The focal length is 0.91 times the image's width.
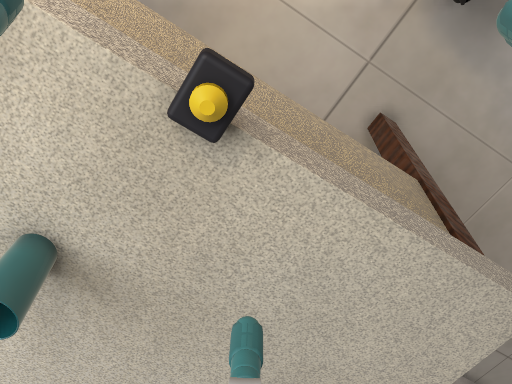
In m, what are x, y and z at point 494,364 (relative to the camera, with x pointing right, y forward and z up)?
(0.950, 1.869, -0.687)

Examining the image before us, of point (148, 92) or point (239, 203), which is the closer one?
point (148, 92)

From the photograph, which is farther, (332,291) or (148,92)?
(332,291)

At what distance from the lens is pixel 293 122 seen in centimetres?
81.2

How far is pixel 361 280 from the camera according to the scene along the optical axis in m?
0.665

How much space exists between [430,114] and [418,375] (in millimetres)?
829

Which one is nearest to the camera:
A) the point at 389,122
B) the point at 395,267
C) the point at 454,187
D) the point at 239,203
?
the point at 239,203

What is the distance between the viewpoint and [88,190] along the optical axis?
599 millimetres

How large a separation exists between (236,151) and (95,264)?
0.876ft

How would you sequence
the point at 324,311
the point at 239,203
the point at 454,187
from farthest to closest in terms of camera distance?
the point at 454,187
the point at 324,311
the point at 239,203

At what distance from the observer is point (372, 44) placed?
4.143 feet

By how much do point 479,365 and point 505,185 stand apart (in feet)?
2.713

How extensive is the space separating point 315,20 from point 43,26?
2.864ft

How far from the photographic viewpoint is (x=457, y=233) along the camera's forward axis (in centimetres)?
82.7

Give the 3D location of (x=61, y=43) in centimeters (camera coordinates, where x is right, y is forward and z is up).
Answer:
(-21.1, 50.9, 16.1)

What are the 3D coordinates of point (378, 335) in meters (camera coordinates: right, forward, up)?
(0.188, 0.718, -0.220)

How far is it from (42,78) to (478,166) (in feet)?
4.255

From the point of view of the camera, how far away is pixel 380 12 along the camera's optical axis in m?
1.222

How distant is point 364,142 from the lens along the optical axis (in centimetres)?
140.4

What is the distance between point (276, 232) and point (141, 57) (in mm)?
277

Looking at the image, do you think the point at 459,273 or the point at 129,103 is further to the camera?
the point at 459,273

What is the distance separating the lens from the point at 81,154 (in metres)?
0.574

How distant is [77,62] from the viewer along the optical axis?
0.518 metres
